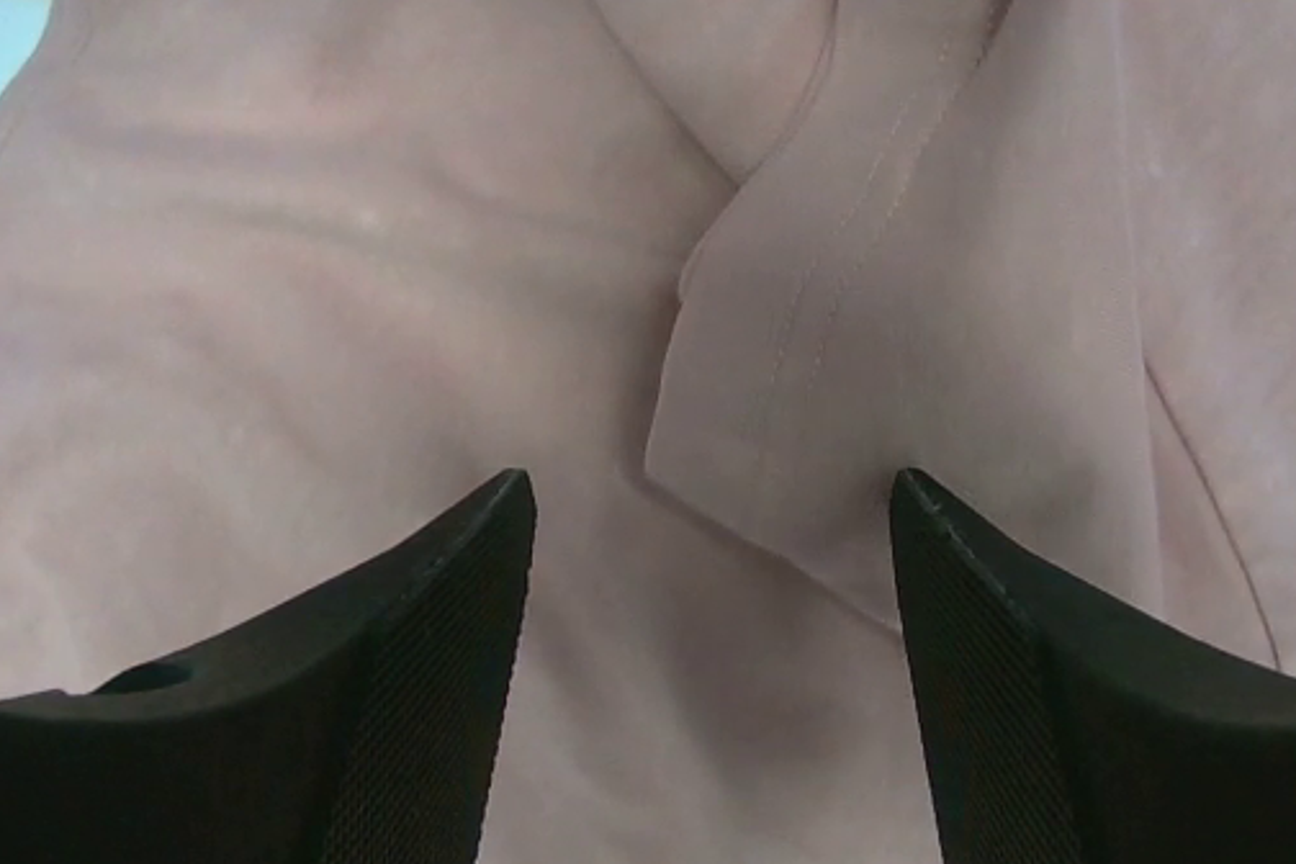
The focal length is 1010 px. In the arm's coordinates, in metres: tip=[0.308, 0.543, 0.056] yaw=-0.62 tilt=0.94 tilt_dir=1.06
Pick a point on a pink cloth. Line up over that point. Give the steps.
Pink cloth: at (703, 160)
Going straight down, the gripper lands at: (732, 483)
Gap right in the image ≈ -0.005 m
Gap up in the image ≈ 0.058 m
Image right, in the arm's axes = (cos(yaw), sin(yaw)) = (cos(-0.62), sin(-0.62)) = (0.814, -0.581)
Image up, in the arm's axes = (-sin(yaw), cos(yaw)) = (0.581, 0.814)
Move = gap right × image right + gap up × image up = -0.005 × (0.814, -0.581) + 0.058 × (0.581, 0.814) = (0.030, 0.050) m
Goal = tip + move = (0.308, 0.543) + (0.030, 0.050) = (0.338, 0.593) m
Length of the move = √(0.030² + 0.050²) = 0.058 m
Lined up before the move (within 0.02 m)? 0.058 ≥ 0.02, so no
